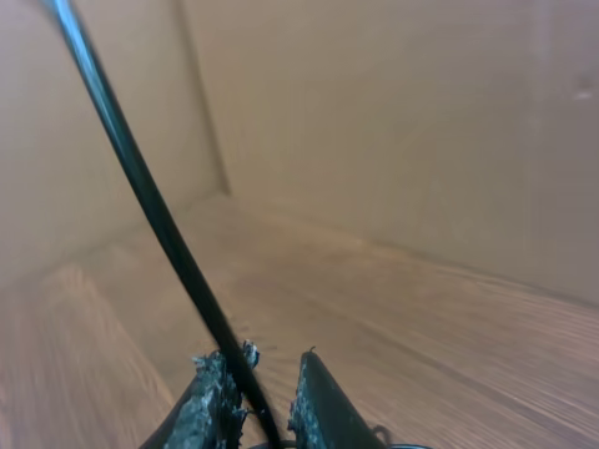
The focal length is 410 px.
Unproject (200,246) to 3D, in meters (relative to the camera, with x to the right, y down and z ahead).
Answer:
(-0.193, 0.042, 0.772)

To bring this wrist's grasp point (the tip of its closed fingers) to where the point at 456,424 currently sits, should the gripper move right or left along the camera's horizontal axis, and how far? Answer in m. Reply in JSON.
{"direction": "right", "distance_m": 0.140}

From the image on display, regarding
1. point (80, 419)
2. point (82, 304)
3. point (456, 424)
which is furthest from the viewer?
point (82, 304)

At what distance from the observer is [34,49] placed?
2.367ft

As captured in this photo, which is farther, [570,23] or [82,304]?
[82,304]

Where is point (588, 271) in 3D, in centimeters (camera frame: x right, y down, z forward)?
(29.9, 4.9, 43.8)

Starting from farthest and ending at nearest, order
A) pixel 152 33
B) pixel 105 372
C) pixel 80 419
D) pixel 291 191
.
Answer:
pixel 152 33 → pixel 291 191 → pixel 105 372 → pixel 80 419

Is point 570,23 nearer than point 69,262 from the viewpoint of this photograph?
Yes

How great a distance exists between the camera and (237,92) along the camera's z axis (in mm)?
804

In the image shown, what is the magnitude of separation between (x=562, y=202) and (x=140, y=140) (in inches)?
31.60

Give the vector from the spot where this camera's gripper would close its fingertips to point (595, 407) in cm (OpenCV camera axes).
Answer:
(25.0, 11.6, 25.3)

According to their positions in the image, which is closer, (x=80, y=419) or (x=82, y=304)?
(x=80, y=419)

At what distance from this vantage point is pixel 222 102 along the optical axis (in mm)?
862

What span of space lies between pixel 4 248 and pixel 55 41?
417mm

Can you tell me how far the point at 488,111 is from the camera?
0.449 m

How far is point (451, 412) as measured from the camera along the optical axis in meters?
0.365

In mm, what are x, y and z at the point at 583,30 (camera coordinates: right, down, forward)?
(244, -167, 361)

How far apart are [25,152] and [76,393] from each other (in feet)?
1.690

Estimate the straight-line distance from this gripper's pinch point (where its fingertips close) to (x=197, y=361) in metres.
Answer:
0.429

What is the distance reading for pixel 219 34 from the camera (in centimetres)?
77.6

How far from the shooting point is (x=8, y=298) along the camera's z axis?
2.399 ft

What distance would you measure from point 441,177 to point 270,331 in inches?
11.48

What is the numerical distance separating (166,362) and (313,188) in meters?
0.389

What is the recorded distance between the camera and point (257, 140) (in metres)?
0.814

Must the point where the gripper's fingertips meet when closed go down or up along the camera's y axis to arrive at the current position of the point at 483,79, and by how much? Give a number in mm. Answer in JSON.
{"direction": "up", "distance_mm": 189}

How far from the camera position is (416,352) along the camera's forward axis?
1.430ft

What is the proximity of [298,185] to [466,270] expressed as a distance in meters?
0.339
